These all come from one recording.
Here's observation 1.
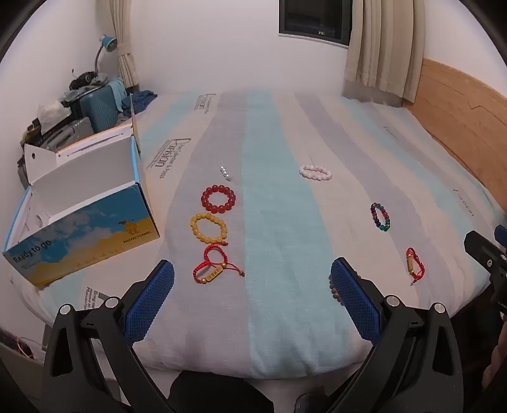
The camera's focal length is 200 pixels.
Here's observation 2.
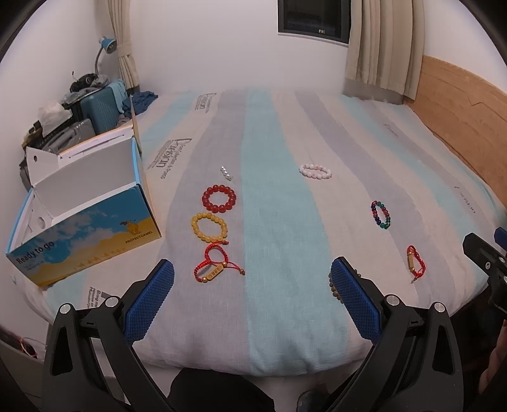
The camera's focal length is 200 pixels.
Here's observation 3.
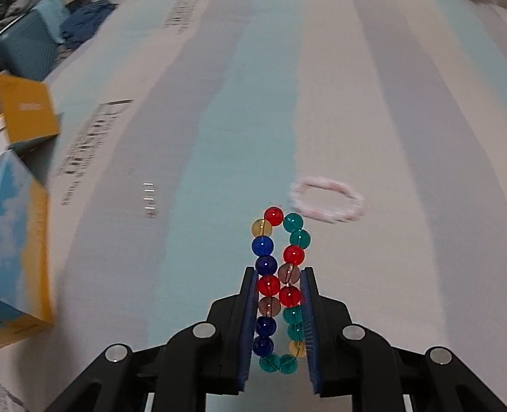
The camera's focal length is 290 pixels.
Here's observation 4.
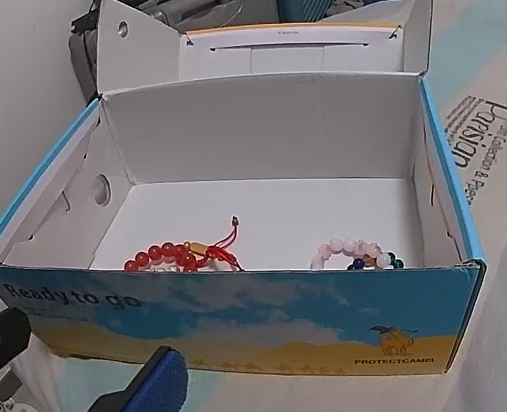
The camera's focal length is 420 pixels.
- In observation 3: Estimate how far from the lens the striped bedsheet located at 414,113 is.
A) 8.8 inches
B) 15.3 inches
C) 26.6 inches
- B
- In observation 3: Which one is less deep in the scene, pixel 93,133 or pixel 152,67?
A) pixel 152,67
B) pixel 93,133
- B
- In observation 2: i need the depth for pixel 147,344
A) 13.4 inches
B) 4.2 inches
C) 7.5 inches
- C
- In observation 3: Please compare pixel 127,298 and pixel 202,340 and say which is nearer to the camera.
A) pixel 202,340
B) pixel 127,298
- A
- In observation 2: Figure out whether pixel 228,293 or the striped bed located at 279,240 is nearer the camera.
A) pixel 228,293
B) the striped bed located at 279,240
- A
